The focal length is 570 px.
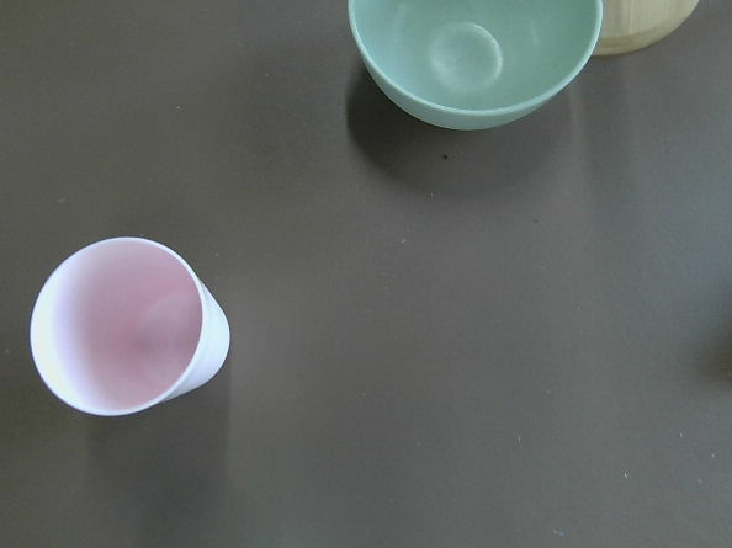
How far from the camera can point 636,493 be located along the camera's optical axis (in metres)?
0.303

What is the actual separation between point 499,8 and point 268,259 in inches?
8.20

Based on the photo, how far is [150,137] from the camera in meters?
0.353

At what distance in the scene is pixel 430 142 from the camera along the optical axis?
1.142 feet

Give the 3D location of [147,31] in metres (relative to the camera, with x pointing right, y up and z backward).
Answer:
(-0.143, 0.159, -0.369)

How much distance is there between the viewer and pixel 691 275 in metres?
0.327

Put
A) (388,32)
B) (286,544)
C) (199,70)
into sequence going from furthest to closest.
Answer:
(199,70) > (388,32) > (286,544)

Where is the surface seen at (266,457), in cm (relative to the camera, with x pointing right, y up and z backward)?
(-5.4, -10.0, -31.0)

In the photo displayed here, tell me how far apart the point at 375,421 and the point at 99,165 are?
22.9cm

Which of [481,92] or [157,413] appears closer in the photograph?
[157,413]

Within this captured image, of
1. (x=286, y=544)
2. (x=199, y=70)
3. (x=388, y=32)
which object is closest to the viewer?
(x=286, y=544)

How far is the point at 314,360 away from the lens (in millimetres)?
321

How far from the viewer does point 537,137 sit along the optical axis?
1.140 feet

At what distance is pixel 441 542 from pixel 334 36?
30.7 centimetres

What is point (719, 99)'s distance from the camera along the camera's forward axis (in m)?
0.350

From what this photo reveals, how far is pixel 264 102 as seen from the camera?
1.168 feet

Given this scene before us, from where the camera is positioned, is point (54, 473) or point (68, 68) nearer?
point (54, 473)

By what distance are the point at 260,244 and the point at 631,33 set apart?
10.24 inches

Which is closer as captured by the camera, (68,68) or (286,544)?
(286,544)

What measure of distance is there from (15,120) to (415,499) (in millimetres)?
335

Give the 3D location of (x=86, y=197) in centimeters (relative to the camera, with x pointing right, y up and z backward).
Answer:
(-17.1, 4.7, -34.5)

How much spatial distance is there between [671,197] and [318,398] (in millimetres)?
236

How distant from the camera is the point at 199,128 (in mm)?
353
